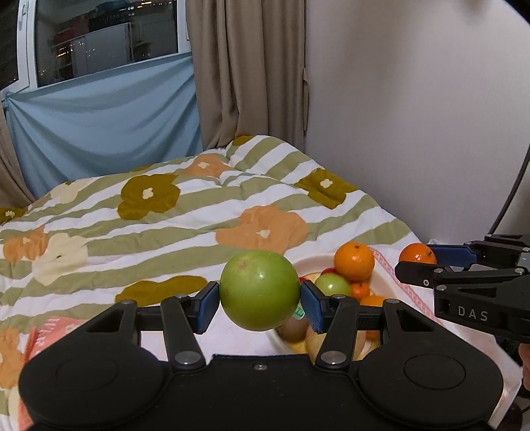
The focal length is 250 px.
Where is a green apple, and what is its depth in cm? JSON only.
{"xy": [258, 284], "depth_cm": 13.1}
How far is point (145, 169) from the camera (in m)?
1.08
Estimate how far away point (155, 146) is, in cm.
129.2
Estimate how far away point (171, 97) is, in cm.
117.8
